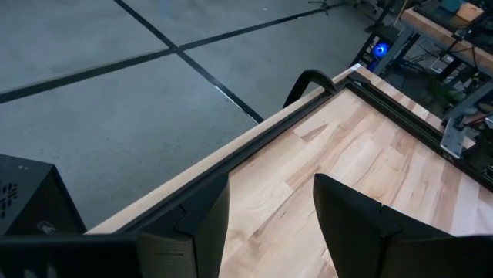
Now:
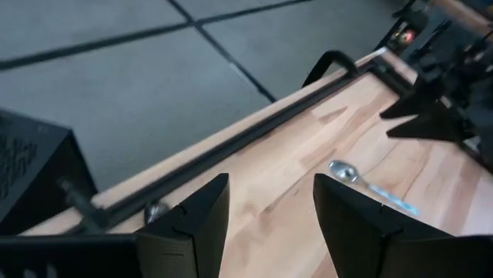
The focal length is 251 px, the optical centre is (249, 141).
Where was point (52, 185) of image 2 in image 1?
[34, 225]
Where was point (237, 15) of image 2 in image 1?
[218, 39]
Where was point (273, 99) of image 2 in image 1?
[260, 118]
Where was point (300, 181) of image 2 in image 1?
[286, 201]
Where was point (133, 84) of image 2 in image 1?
[118, 113]
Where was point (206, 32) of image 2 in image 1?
[189, 56]
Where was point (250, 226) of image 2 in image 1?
[240, 252]
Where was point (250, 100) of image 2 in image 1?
[236, 121]
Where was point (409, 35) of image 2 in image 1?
[382, 47]
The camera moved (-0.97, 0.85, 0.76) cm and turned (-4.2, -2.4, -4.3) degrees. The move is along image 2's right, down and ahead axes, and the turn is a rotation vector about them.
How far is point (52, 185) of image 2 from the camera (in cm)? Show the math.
Match in image 1: (34, 225)
Lens distortion: small
Corrected for the turn = (34, 225) rotated by (4.2, 2.4, 4.3) degrees = (51, 188)
Disparity in y = 188 − 185 = 3 px, too small to triangulate
Estimated depth ≈ 59.4 cm
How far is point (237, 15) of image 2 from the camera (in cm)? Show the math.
Match in image 1: (218, 39)
Lens distortion: small
Corrected for the turn = (218, 39) rotated by (4.2, 2.4, 4.3) degrees = (236, 16)
Disparity in x = 236 − 237 = -1 px, too small to triangulate
Estimated depth ≈ 225.4 cm
